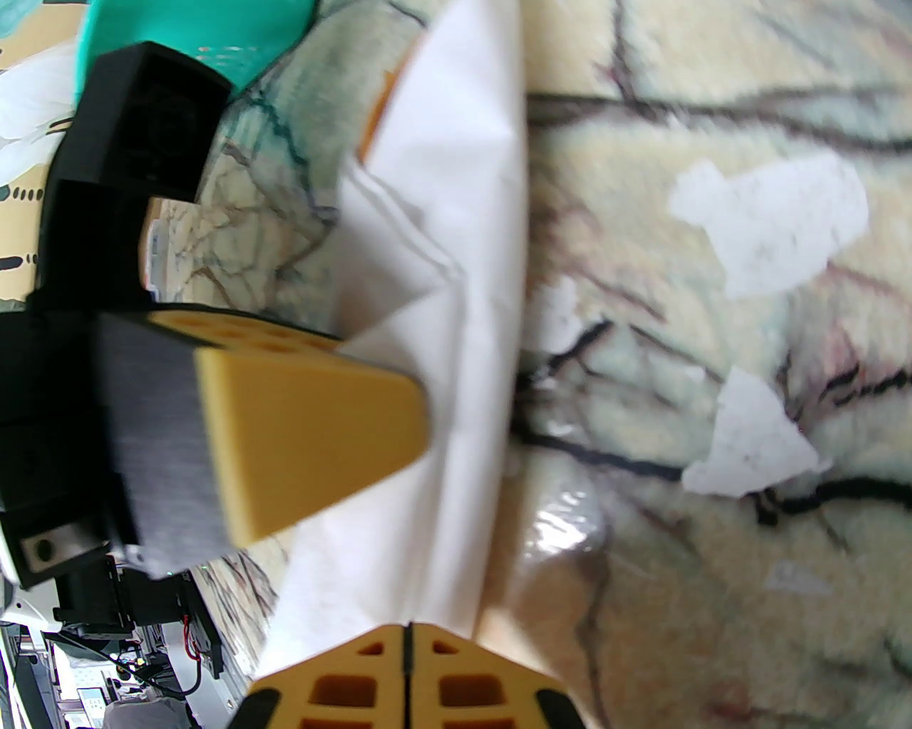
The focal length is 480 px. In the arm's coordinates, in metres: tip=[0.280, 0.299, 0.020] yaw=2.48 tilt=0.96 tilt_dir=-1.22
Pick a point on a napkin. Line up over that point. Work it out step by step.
Napkin: pixel (429, 244)
Going straight down, the gripper lands at: (440, 599)
Gap right in the image ~ 0.003 m
Gap up in the image ~ 0.072 m
Image right, in the arm's axes = (cos(yaw), sin(yaw)) = (cos(2.48), sin(2.48)) = (-0.789, 0.614)
Image up, in the arm's axes = (-sin(yaw), cos(yaw)) = (-0.614, -0.789)
Move = gap right * image right + gap up * image up = 0.003 * (-0.789, 0.614) + 0.072 * (-0.614, -0.789) = (-0.047, -0.055) m
Target = tip + move = (0.280, 0.299) + (-0.047, -0.055) = (0.233, 0.244) m
Distance to move = sqrt((-0.047)**2 + (-0.055)**2) = 0.072 m
Lined up to begin with (within 0.02 m)? 0.072 >= 0.02, so no
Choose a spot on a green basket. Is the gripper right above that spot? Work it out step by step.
Green basket: pixel (236, 36)
Going straight down, the gripper lands at: (440, 599)
Gap right in the image ~ -0.112 m
Gap up in the image ~ 0.197 m
Image right, in the arm's axes = (cos(yaw), sin(yaw)) = (cos(2.48), sin(2.48)) = (-0.789, 0.614)
Image up, in the arm's axes = (-sin(yaw), cos(yaw)) = (-0.614, -0.789)
Move = gap right * image right + gap up * image up = -0.112 * (-0.789, 0.614) + 0.197 * (-0.614, -0.789) = (-0.033, -0.224) m
Target = tip + move = (0.280, 0.299) + (-0.033, -0.224) = (0.247, 0.075) m
Distance to move = sqrt((-0.033)**2 + (-0.224)**2) = 0.226 m
Lined up (within 0.02 m)? 0.226 >= 0.02, so no
